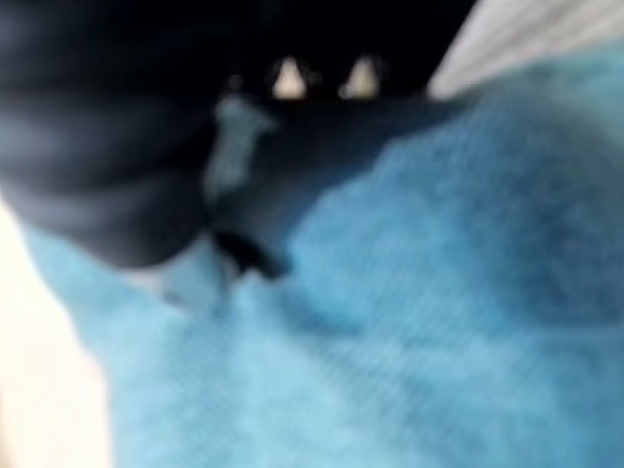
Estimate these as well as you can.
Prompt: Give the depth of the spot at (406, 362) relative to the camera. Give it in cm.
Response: 10

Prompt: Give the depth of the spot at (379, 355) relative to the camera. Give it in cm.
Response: 10

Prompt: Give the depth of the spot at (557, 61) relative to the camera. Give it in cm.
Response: 12

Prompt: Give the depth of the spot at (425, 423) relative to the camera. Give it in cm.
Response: 10

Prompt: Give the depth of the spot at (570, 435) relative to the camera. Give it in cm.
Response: 9

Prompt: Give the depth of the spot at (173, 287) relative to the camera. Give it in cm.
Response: 10

